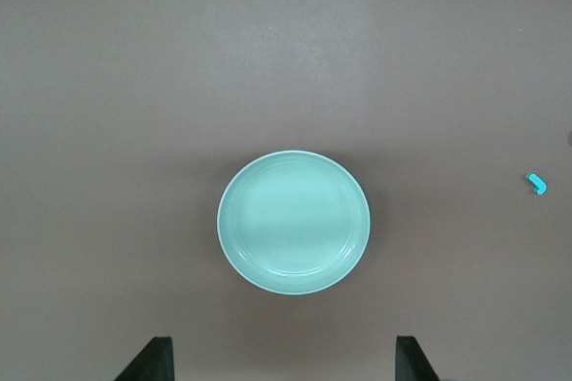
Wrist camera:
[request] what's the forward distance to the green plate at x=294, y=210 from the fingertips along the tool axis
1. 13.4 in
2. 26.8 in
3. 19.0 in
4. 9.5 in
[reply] 1. 13.4 in
